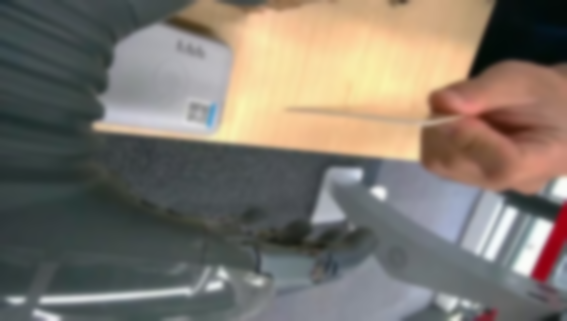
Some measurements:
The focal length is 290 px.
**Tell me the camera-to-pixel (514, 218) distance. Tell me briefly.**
That's 2680 mm.

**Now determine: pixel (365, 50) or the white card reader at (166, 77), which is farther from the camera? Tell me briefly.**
pixel (365, 50)

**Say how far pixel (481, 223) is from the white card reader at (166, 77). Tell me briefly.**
It comes to 3002 mm.

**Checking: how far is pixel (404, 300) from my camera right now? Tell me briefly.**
2394 mm.

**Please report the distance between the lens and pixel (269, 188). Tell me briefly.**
Pixel (269, 188) sits about 1266 mm away.

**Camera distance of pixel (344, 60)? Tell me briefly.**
That's 359 mm.

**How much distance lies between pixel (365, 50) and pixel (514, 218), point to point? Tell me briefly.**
It comes to 3168 mm.

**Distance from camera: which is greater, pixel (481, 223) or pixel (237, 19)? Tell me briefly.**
It's pixel (481, 223).

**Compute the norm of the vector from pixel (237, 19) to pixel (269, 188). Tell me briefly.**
Around 1022 mm.

